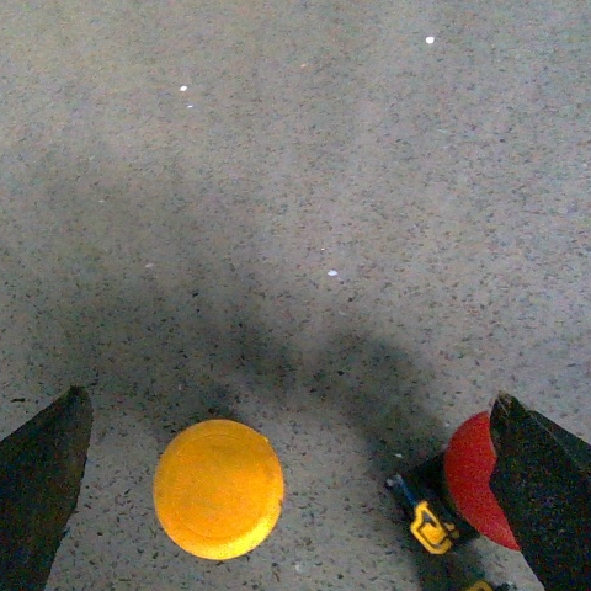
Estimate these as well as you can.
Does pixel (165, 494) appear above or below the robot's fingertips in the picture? Below
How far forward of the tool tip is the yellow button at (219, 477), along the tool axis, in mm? About 17mm
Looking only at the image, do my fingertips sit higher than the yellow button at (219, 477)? Yes
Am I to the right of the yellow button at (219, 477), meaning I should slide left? Yes
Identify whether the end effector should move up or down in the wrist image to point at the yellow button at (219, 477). Down
